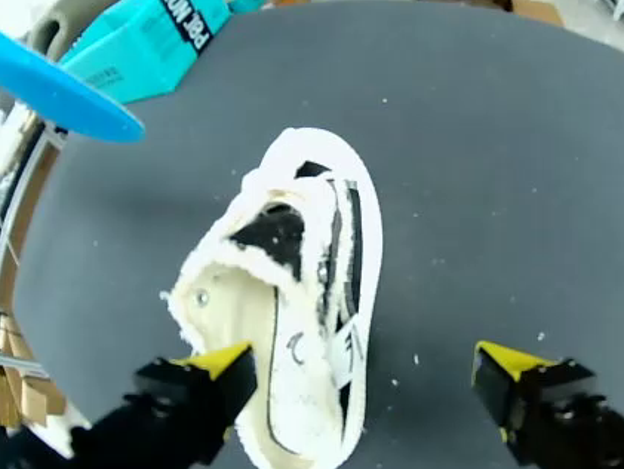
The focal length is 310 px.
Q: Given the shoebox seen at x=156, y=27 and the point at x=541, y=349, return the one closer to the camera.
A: The point at x=541, y=349.
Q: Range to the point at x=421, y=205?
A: About 24.2 cm.
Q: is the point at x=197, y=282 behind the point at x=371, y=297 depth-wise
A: No.
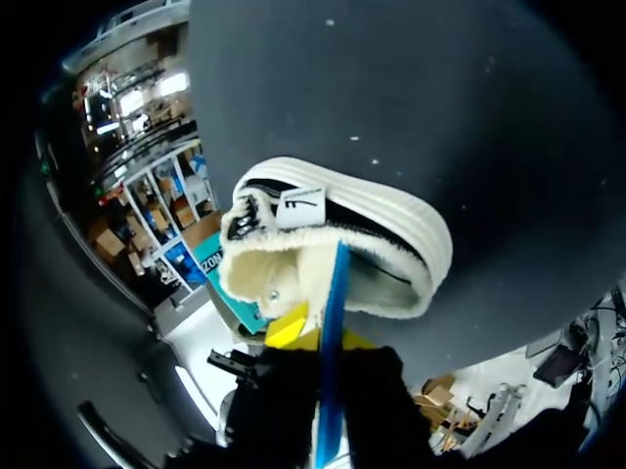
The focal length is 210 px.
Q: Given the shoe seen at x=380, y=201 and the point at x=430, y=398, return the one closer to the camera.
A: The shoe seen at x=380, y=201.
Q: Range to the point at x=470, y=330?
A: About 14.3 cm.
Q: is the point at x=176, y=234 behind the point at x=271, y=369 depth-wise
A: Yes.
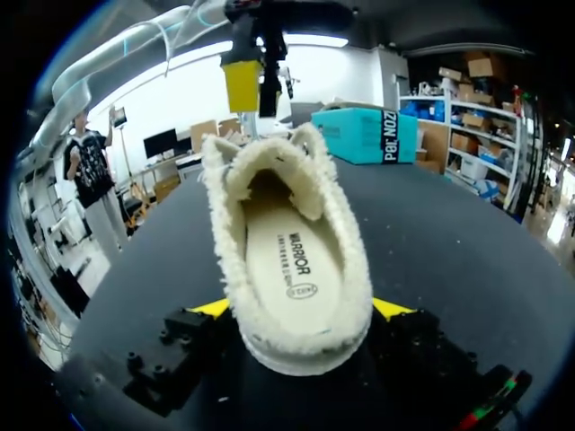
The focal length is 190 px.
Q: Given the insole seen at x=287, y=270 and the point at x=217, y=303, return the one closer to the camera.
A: The point at x=217, y=303.
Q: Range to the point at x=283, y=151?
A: About 10.5 cm.
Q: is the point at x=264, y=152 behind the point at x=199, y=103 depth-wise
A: No.
